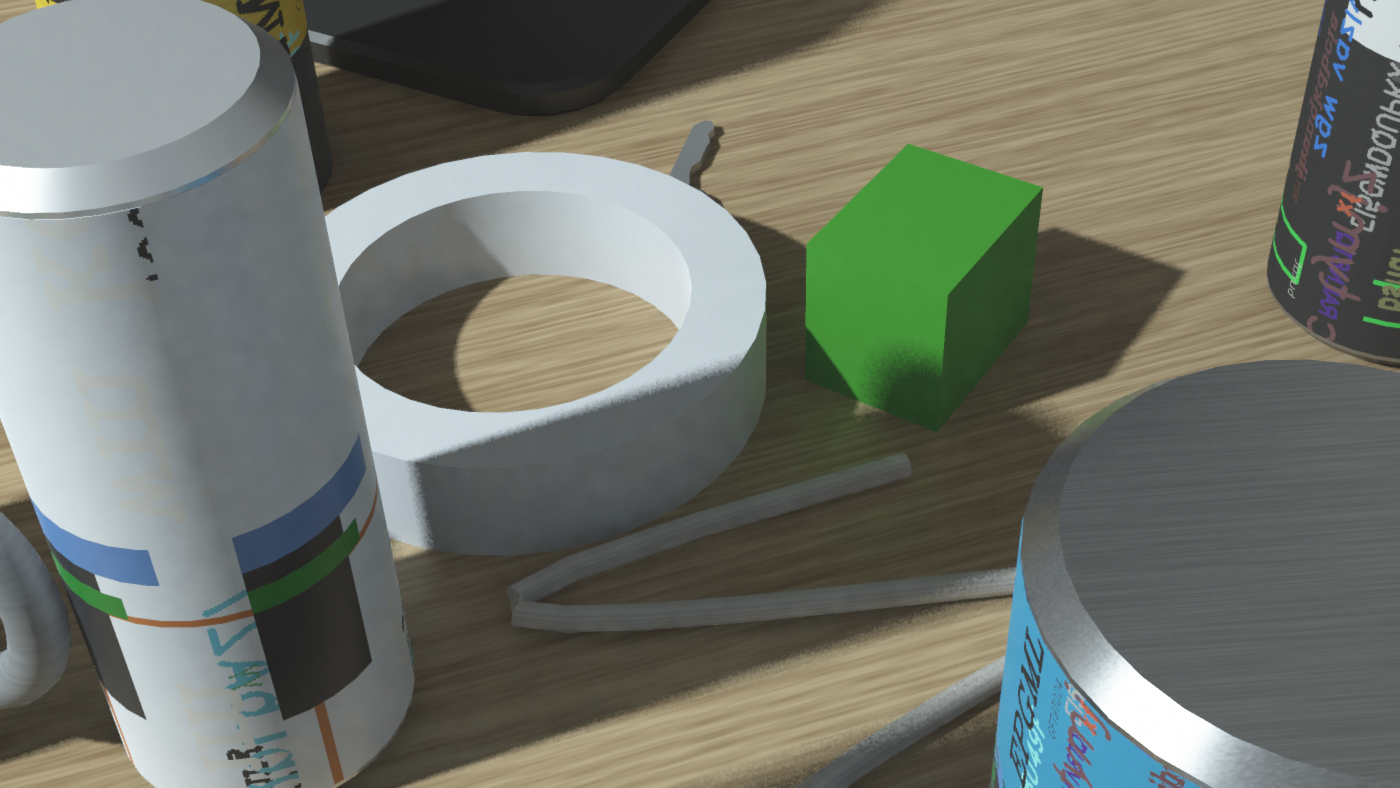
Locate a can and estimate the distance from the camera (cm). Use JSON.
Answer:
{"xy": [193, 396], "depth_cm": 25.4}

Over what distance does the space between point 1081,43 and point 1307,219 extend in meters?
0.132

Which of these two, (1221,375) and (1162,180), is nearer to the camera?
(1221,375)

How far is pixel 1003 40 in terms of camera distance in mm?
507

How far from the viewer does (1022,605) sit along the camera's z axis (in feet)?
0.698

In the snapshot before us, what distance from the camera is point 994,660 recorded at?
340 mm

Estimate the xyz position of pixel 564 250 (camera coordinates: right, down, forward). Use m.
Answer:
(-0.032, -0.034, 0.427)

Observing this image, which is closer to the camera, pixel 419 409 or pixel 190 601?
pixel 190 601

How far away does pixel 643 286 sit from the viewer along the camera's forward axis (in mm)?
421

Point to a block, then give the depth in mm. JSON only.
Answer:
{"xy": [920, 284], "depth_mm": 365}

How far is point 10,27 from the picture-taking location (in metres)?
0.258

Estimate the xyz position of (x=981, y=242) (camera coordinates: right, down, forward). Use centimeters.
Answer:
(5.8, -3.1, 37.5)

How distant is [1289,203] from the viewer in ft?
1.303

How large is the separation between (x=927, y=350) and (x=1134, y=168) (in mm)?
115

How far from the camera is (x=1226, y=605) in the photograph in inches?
7.95

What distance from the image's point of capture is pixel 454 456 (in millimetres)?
350

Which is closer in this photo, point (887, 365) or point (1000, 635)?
point (1000, 635)

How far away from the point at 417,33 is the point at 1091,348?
208 mm

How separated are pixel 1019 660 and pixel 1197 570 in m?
0.024
